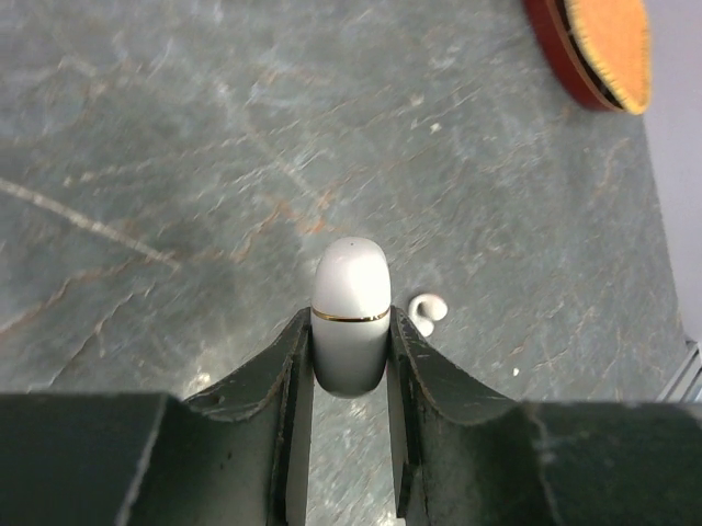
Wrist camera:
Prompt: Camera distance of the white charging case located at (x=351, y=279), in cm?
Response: Close to 11.5 cm.

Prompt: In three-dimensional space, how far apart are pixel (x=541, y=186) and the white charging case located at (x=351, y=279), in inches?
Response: Around 13.8 in.

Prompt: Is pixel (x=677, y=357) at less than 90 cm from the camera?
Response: Yep.

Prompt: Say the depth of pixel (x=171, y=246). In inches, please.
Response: It's 7.4 in away.

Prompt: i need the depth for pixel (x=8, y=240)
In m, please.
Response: Approximately 0.152 m.

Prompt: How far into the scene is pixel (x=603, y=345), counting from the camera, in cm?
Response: About 46.0 cm from the camera.

